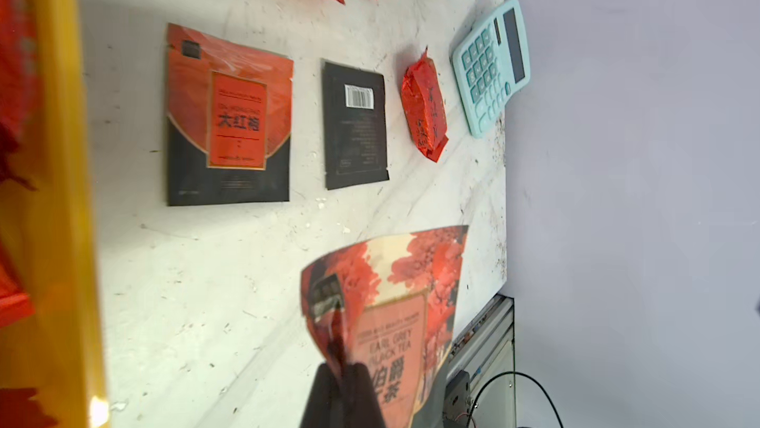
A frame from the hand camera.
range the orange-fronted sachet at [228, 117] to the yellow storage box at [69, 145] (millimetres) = 109
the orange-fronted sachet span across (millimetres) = 76
